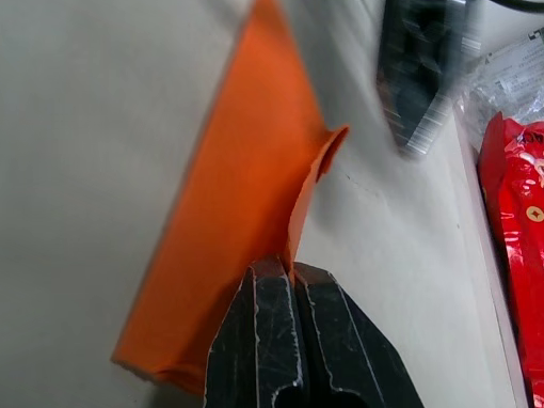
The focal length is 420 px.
The spot at (107,265) is how far from the camera (cm)? Leave out the unit. Answer: 7.9
Camera-to-spot at (52,35) range (cm)? Leave out the unit. Answer: 8.3
Straight-line distance, the spot at (234,112) to the spot at (433,111) (cm)? Leave out the unit. Answer: 5.6
Guess how far the spot at (238,105) is from the lens. Use cm. Leave out the unit. Answer: 12.2
Estimate the camera's range to the spot at (174,110). Use cm. Leave out the unit. Answer: 10.3
Distance of the spot at (433,111) from the lens (cm)? Leave out the unit. Answer: 11.8
How far apart, point to point, are the spot at (536,252) and the spot at (107,265) (cm)? Leave out the unit. Answer: 31.7
